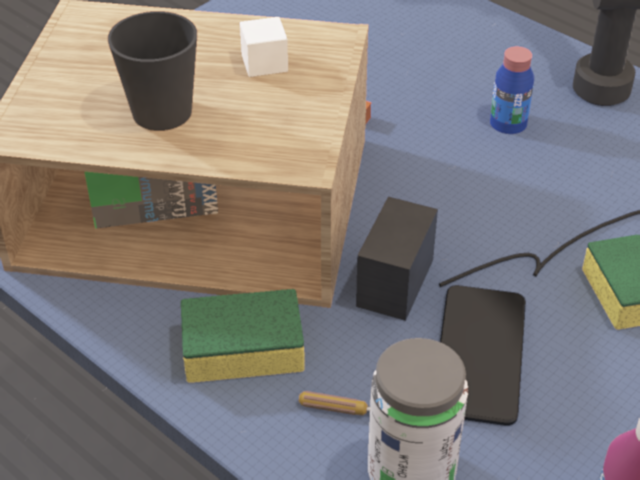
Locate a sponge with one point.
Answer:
(616, 278)

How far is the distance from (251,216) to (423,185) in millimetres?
195

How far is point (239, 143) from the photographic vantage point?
1041 millimetres

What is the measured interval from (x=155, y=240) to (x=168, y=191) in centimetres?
5.2

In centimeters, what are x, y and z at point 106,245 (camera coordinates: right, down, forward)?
(-21.8, 0.6, 115.3)

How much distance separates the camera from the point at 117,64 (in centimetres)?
100.9

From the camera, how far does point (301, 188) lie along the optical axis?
3.283 ft

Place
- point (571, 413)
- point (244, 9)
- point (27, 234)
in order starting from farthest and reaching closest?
1. point (244, 9)
2. point (27, 234)
3. point (571, 413)

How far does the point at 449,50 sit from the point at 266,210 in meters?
0.378

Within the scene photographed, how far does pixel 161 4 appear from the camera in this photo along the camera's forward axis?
10.621 feet

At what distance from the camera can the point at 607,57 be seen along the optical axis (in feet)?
4.267

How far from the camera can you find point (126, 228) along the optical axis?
117.2 centimetres

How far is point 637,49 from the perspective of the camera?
3.067 metres

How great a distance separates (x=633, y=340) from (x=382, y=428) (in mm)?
315

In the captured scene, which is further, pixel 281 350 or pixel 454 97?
pixel 454 97

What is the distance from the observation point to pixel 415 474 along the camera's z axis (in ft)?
2.965

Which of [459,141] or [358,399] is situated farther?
[459,141]

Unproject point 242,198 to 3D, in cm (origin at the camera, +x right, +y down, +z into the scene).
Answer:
(-8.3, -4.4, 120.5)
